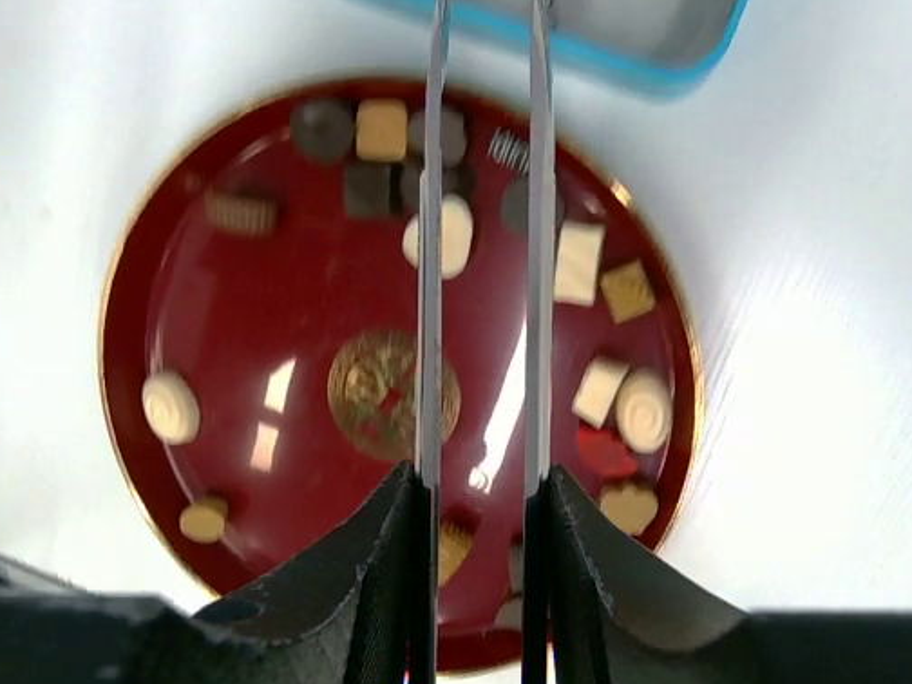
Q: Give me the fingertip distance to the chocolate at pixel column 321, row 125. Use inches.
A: I'd put it at 8.9 in.
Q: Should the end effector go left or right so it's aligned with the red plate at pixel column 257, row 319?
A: Left, that's it.
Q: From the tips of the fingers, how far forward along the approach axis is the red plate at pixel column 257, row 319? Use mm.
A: 177 mm or so.
